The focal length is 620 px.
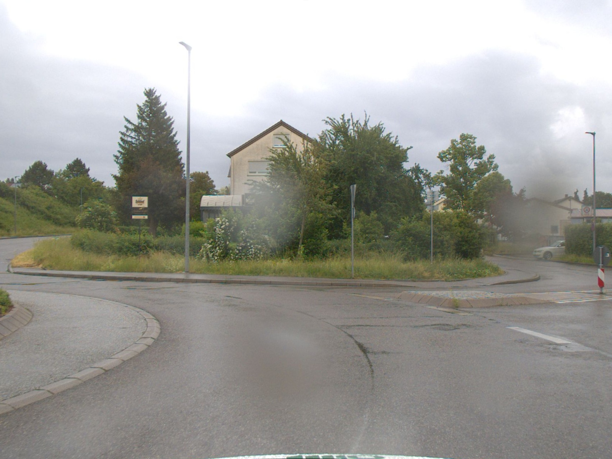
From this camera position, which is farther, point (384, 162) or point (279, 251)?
point (384, 162)

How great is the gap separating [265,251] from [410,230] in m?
6.94

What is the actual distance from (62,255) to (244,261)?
10265 millimetres

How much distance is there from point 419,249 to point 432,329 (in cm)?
1930

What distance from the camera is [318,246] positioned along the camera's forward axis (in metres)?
27.9

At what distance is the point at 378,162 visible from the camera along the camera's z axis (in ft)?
108

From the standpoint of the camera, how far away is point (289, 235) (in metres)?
27.5

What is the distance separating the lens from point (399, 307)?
41.7ft

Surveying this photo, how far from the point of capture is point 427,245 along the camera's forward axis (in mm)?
29386

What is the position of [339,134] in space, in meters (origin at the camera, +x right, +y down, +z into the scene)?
(1.88, -5.01, 34.06)

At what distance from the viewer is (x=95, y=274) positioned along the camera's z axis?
22.6m

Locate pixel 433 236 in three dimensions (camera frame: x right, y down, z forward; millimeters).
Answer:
(5509, 285, 26808)

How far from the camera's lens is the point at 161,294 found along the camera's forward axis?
46.4 ft

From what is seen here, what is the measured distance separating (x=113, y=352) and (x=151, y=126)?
249 feet

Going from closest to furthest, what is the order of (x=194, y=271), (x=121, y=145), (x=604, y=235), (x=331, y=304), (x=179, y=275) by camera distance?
(x=331, y=304)
(x=179, y=275)
(x=194, y=271)
(x=604, y=235)
(x=121, y=145)

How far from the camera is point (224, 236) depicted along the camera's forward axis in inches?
1018

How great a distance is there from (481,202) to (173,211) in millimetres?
35707

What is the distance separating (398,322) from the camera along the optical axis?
10496 mm

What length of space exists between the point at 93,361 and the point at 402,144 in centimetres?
3186

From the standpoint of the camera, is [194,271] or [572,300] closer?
[572,300]

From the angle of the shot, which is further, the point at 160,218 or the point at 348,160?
the point at 160,218

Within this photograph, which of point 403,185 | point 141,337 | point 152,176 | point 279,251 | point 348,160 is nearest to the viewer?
point 141,337

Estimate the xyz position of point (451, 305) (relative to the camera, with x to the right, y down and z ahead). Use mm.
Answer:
(3197, 1586, 13551)
